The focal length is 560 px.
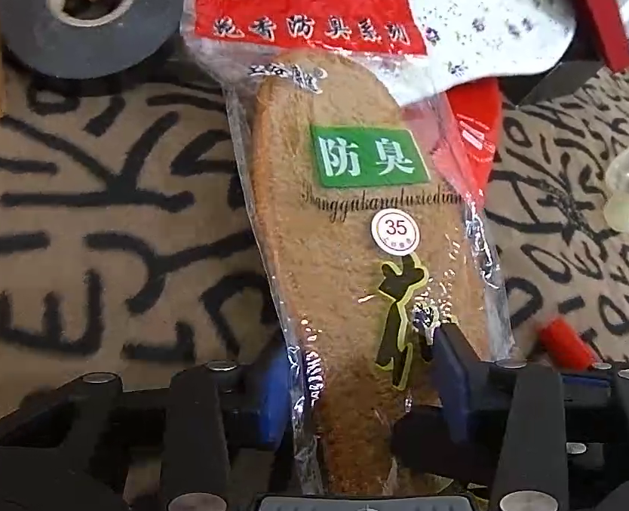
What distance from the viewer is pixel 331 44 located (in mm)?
202

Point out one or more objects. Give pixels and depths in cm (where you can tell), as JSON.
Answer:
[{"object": "white insole", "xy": [491, 27], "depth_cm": 26.4}, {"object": "clear plastic pack", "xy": [370, 239]}]

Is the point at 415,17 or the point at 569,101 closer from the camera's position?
the point at 415,17

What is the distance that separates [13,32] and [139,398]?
15.2cm

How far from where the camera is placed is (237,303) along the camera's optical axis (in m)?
0.176

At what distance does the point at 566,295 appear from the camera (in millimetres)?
252

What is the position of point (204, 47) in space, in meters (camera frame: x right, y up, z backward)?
(-0.042, 0.076, -0.196)

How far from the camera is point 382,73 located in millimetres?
208

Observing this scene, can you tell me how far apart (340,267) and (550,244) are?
6.60 inches

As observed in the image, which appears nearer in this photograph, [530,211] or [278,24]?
[278,24]

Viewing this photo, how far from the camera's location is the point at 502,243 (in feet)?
0.829

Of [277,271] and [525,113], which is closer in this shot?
[277,271]

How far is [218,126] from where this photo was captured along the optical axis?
0.214 metres

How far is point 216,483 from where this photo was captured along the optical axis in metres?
0.067

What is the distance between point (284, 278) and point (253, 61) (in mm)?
86

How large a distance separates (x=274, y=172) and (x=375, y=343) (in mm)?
56

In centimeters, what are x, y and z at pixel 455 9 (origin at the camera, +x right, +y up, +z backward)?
(6.9, 12.1, -25.3)

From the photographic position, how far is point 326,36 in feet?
0.665
